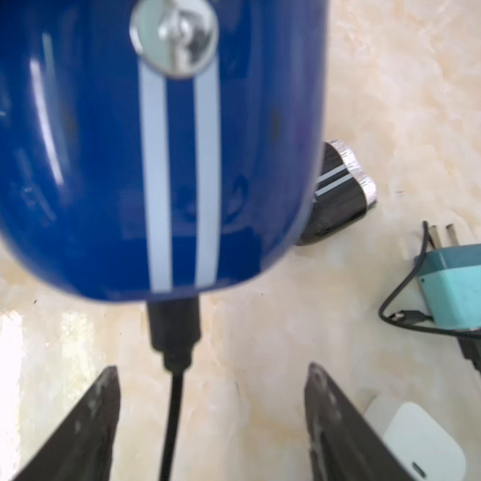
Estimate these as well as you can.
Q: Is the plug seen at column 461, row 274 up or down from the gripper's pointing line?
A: down
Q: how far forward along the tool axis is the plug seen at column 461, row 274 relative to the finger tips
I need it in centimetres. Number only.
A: 9.6
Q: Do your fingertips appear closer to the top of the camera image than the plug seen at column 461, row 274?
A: no
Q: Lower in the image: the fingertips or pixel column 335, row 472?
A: pixel column 335, row 472
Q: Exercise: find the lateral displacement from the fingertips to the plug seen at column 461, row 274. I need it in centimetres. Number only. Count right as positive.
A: 15.2
